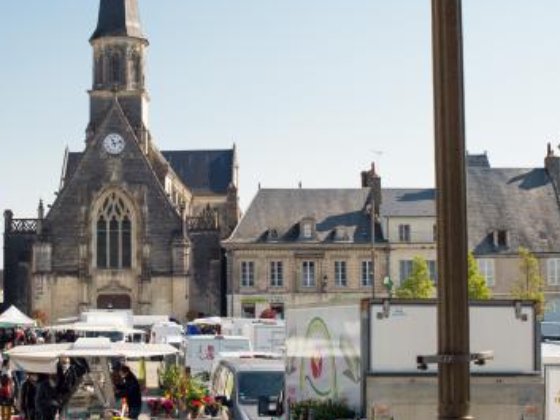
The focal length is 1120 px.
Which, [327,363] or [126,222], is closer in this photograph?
[327,363]

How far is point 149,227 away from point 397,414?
160 ft

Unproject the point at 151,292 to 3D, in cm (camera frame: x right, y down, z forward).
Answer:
(-697, 448, 6085)

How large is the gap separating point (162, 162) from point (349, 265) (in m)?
14.9

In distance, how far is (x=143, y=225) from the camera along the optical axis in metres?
61.3

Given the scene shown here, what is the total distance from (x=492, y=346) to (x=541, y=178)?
169 ft

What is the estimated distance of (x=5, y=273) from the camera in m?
62.3

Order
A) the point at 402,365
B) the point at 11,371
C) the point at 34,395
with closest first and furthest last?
the point at 402,365, the point at 34,395, the point at 11,371

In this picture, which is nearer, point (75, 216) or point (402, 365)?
point (402, 365)

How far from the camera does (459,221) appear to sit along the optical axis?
18.6ft

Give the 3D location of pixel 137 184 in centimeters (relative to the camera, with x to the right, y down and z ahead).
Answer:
(-781, -139, 6134)

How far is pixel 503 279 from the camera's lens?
60.9 meters

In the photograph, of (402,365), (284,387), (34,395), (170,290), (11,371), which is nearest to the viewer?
(402,365)

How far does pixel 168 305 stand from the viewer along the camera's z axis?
60.9m

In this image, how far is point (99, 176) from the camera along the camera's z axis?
61.3 meters

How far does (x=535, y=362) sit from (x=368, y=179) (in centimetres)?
5201

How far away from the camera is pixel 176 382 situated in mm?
23221

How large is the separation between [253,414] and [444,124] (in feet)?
42.5

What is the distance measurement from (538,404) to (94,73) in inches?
2249

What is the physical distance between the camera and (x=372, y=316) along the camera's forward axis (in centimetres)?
1336

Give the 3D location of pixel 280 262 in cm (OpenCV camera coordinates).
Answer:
(0, 286, 6138)

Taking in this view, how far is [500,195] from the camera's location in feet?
206

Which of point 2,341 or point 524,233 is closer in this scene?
point 2,341
